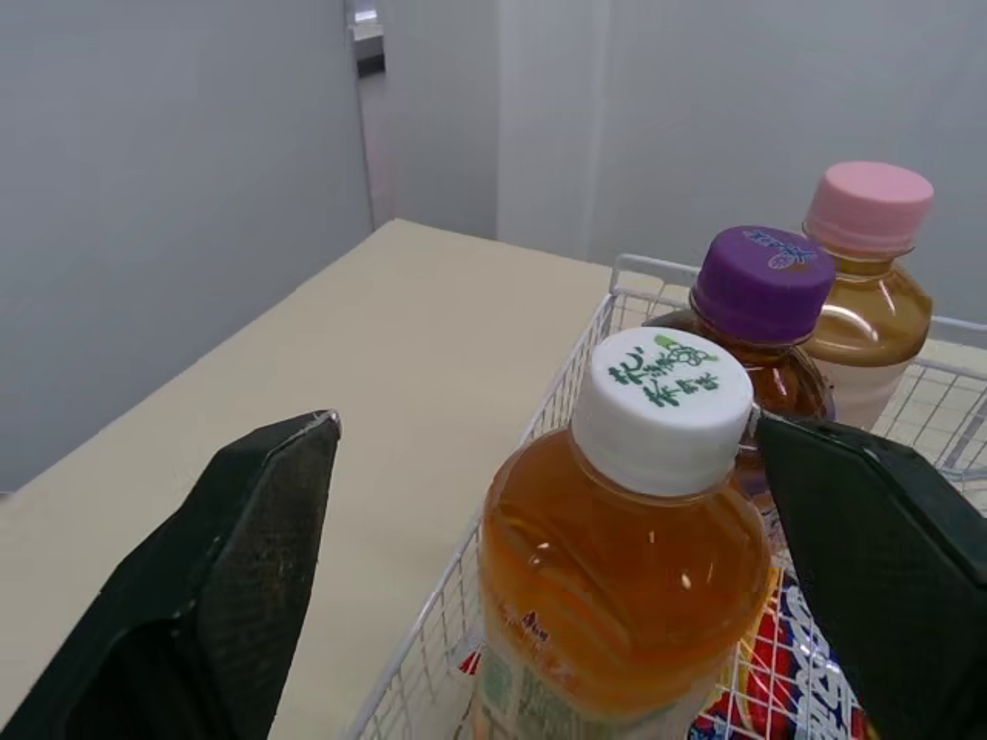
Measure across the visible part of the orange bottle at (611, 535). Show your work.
Actual size: about 5.8 cm
Edge pixels: (482, 530), (766, 541)
Apparent size = sqrt((766 - 482)^2 + (541 - 530)^2) = 284 px
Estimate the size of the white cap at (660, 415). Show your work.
Actual size: about 3.1 cm
Edge pixels: (636, 490), (688, 333)
Apparent size = sqrt((688 - 636)^2 + (490 - 333)^2) = 165 px
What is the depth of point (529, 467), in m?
0.129
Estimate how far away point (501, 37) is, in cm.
79.7
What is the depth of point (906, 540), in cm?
6.5
